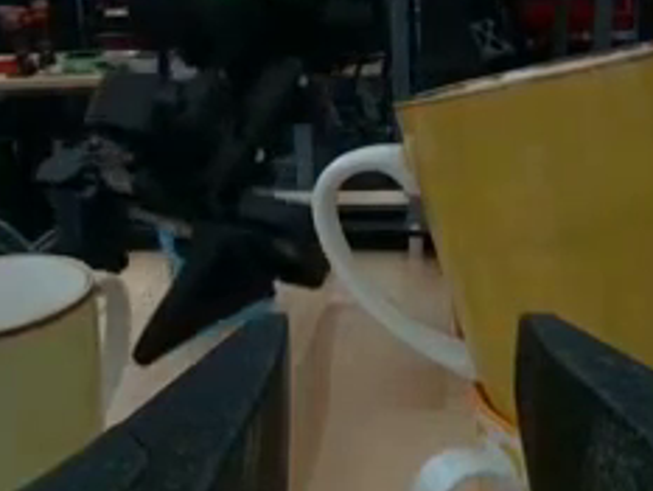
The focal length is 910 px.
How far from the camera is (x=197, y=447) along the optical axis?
0.235 ft

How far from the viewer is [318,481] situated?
453mm

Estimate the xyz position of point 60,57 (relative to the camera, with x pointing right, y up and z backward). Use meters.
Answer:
(-1.051, 0.743, -3.564)

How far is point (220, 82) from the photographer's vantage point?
19.18 inches

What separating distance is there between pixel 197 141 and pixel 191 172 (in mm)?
17

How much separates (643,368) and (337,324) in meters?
0.549

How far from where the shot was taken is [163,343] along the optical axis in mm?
451

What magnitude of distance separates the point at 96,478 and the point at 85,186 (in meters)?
0.461

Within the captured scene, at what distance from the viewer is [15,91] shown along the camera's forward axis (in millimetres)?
3187

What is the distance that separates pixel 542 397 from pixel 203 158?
387 mm

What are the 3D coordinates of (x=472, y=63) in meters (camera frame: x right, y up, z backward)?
(0.109, 0.136, -0.671)

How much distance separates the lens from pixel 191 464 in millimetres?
69

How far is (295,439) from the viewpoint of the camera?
1.614ft

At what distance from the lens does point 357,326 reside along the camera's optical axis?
634mm

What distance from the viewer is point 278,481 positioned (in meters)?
0.096

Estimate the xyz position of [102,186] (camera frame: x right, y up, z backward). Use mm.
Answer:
(-125, 33, -509)
